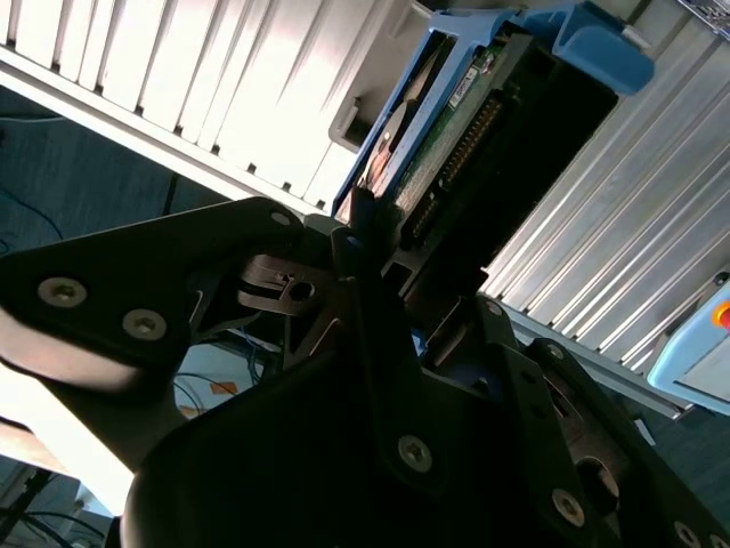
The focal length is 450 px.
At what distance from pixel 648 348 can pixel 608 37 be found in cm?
58.5

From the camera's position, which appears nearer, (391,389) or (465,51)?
(391,389)

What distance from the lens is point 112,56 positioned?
41.3cm

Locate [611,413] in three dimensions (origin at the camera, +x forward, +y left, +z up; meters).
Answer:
(0.107, -0.059, -0.034)

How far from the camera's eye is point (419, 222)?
12.4 centimetres

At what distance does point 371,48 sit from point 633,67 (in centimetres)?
34.3

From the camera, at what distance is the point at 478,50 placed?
13.4 cm

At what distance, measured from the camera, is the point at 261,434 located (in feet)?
0.22

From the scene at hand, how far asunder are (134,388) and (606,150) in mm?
487

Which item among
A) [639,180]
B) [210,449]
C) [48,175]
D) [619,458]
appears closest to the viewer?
[210,449]

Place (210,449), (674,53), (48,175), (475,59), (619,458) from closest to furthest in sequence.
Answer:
1. (210,449)
2. (619,458)
3. (475,59)
4. (674,53)
5. (48,175)

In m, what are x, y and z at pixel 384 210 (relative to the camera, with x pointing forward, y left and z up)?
(0.149, -0.007, 0.020)

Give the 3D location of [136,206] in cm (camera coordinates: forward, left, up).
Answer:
(135.0, 68.6, 19.7)

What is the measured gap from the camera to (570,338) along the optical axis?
1.846 ft

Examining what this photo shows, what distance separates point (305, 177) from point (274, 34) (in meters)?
0.13

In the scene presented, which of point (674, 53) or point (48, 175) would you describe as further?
point (48, 175)

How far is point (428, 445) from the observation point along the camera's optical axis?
7.1cm

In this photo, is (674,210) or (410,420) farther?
(674,210)

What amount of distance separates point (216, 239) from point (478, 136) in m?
0.07

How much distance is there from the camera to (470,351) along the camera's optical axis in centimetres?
11.6

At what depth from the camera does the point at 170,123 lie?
442mm

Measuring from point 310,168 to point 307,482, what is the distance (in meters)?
0.42

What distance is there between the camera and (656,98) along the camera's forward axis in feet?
1.38
